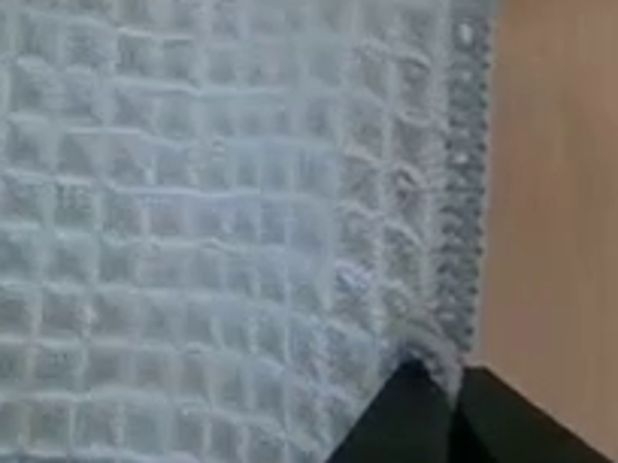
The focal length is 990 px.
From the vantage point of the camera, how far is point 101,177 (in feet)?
0.45

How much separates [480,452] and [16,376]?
0.222 ft

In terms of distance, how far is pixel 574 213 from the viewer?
0.17m

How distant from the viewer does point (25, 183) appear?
13.3 centimetres

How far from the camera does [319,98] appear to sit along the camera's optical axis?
0.463 ft

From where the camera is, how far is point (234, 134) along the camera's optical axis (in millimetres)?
140

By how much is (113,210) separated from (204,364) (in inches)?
0.97

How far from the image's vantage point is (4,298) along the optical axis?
0.13m

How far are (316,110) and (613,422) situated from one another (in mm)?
75

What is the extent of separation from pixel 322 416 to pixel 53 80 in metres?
0.06

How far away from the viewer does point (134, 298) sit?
0.13 metres

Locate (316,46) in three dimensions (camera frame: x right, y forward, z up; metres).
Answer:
(0.001, 0.144, 0.027)

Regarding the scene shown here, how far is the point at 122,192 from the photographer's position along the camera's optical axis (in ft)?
0.45

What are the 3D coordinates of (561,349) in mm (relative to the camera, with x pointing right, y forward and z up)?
(42, 163, -20)

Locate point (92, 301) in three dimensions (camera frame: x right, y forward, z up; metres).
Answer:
(-0.029, 0.132, -0.009)

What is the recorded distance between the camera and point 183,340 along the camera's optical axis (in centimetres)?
13.3
